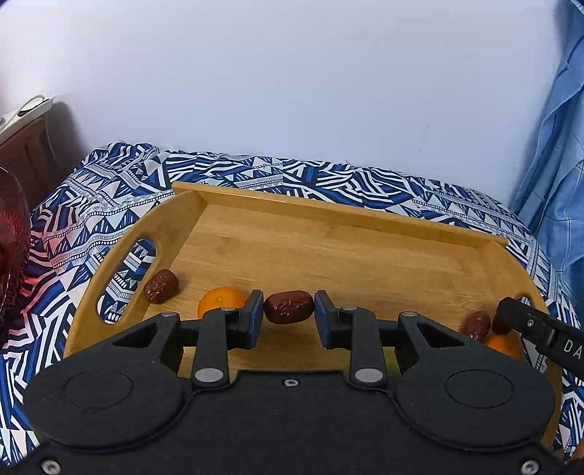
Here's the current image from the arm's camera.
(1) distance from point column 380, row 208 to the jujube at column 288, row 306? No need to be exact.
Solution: 0.21 m
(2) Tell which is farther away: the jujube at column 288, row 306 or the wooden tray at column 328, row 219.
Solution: the wooden tray
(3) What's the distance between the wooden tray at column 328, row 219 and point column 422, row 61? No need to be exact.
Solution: 0.29 m
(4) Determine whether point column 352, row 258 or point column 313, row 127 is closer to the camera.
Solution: point column 352, row 258
